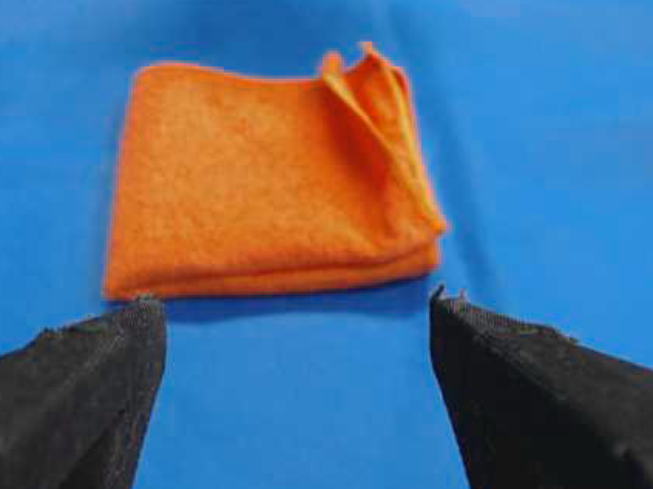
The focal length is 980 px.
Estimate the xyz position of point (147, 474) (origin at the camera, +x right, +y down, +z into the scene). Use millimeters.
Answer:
(-65, 83, 350)

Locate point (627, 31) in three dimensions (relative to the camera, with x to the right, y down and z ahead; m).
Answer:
(0.167, -0.119, 0.565)

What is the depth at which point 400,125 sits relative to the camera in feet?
1.510

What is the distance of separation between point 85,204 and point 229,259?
88 mm

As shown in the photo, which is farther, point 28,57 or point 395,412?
point 28,57

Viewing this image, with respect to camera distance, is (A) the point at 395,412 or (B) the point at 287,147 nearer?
(A) the point at 395,412

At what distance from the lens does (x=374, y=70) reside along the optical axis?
493 millimetres

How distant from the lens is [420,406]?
1.228ft

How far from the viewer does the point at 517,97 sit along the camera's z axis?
1.699ft

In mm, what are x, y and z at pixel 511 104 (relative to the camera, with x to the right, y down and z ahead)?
(95, -72, 514)

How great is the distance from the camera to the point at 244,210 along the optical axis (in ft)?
1.430

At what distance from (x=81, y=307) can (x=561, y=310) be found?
19.9 centimetres

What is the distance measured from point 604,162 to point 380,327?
15.3cm

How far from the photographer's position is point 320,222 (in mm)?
422

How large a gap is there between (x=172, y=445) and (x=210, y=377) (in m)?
0.034

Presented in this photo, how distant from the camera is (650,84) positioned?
529mm

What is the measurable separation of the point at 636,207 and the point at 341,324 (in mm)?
153

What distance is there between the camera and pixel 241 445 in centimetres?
36.0

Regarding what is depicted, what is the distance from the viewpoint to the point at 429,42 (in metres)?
0.556

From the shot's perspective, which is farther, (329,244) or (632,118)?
(632,118)

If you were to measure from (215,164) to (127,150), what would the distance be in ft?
0.144
